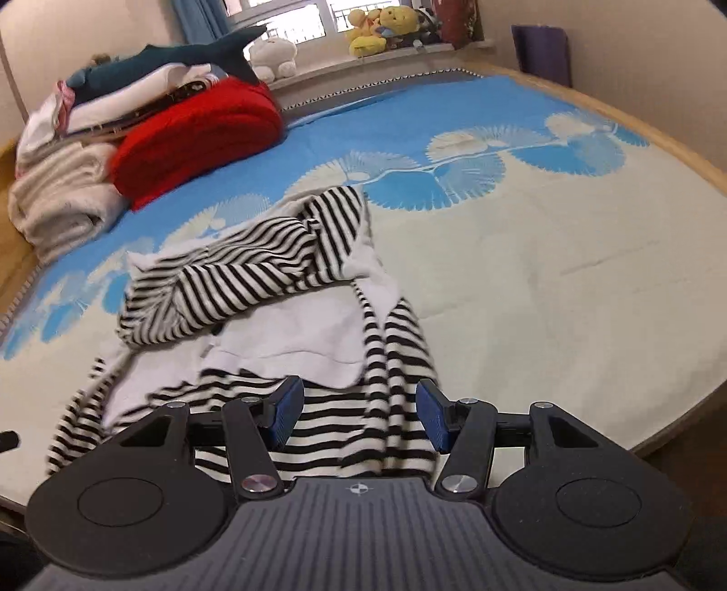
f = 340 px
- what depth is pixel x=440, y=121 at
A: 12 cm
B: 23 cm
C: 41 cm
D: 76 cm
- D: 76 cm
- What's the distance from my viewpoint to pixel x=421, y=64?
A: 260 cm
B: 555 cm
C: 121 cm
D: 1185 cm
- C: 121 cm
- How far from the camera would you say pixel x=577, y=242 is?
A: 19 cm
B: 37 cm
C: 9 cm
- B: 37 cm
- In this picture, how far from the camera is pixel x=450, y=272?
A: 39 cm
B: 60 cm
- A: 39 cm
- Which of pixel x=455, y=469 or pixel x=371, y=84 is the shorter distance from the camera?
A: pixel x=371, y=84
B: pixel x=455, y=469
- B: pixel x=455, y=469
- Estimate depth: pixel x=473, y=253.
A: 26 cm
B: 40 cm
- B: 40 cm
